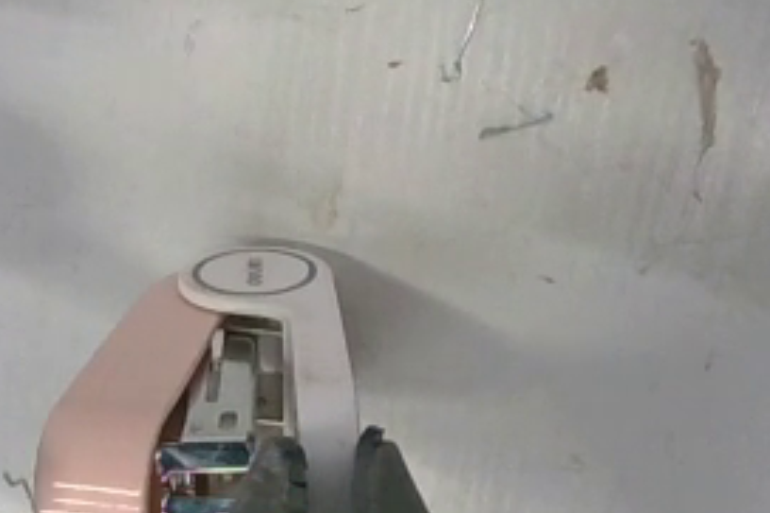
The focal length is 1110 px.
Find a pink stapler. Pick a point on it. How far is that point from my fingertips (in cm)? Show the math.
Where the fingertips would meet: pixel (336, 467), depth ≈ 14.9 cm
Pink stapler: pixel (225, 364), depth ≈ 16.6 cm
Ahead = object depth − fingertip depth = 16.6 − 14.9 = 1.7 cm
Right of the fingertips ≈ -1.7 cm
Down from the fingertips ≈ -1.4 cm
Distance = √(ahead² + right² + down²) = √(1.7² + (-1.7)² + (-1.4)²) = 2.8 cm
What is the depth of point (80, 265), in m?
0.228
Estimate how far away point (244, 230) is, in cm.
20.6
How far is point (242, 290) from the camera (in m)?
0.179
